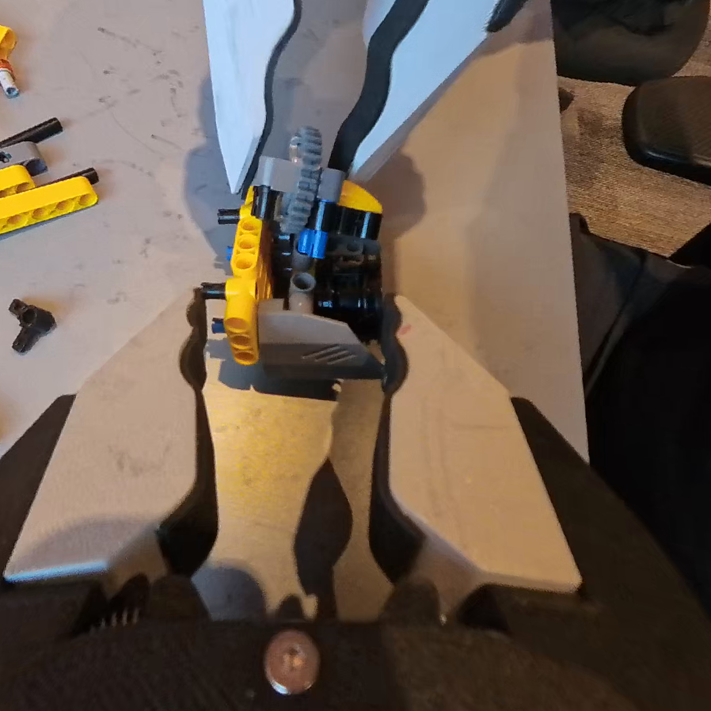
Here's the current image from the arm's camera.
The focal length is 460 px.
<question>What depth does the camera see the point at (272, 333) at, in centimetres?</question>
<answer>13.0 cm</answer>
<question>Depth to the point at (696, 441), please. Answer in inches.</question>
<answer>9.6 in</answer>
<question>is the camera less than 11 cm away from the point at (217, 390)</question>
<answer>No</answer>
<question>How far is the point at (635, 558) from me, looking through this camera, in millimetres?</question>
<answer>70 mm</answer>
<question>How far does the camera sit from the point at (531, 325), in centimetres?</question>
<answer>19.8 cm</answer>
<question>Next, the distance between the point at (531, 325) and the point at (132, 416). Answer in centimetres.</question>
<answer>16.2 cm</answer>
